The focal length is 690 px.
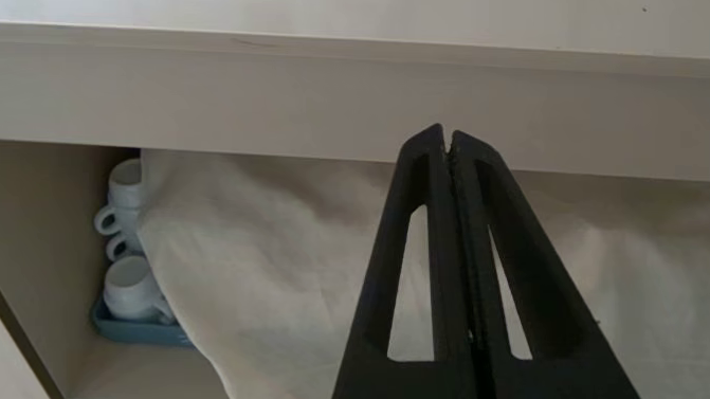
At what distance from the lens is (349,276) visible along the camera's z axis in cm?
73.9

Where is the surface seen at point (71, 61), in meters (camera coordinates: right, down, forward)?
(-0.187, -0.092, 0.465)

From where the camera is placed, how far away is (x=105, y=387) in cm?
81.9

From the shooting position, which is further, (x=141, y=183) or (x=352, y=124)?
(x=141, y=183)

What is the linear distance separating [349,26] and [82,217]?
49.4cm

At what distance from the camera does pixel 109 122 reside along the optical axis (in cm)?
50.2

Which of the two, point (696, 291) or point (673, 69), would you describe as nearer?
point (673, 69)

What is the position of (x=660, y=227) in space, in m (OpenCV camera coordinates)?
(0.311, 0.027, 0.687)

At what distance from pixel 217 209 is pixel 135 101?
29.5 cm

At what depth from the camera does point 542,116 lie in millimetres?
446

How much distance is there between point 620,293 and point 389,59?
399 mm

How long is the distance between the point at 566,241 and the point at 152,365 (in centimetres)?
49.9

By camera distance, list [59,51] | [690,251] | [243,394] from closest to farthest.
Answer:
[59,51] < [690,251] < [243,394]

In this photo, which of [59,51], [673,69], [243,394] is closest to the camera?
[673,69]

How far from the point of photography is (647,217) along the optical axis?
0.69m

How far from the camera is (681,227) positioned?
0.69 meters

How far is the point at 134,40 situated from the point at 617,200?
48.5 cm

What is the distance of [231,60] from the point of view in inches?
17.67

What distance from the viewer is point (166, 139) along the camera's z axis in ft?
1.67

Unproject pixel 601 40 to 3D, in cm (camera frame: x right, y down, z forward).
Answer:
(15.3, -9.9, 41.8)

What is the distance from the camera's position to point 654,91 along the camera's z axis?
422 millimetres

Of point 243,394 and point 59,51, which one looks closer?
point 59,51

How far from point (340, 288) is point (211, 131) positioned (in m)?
0.30
